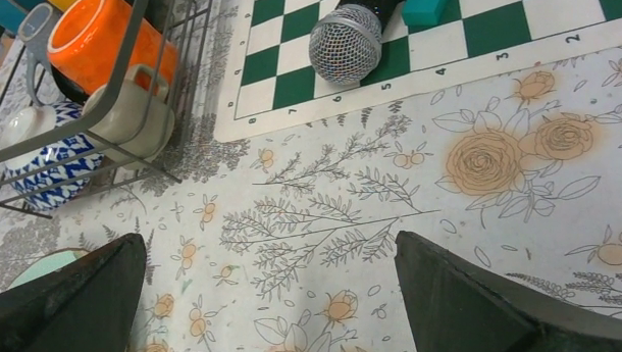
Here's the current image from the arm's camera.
How far is the point at [230, 77] to the point at [347, 63]? [metres]
Answer: 0.14
Give the 3D distance separating the point at [263, 38] and the point at [483, 98]. [metres]
Answer: 0.21
For this image, determine the depth of the point at [5, 35]. [metres]
Answer: 0.81
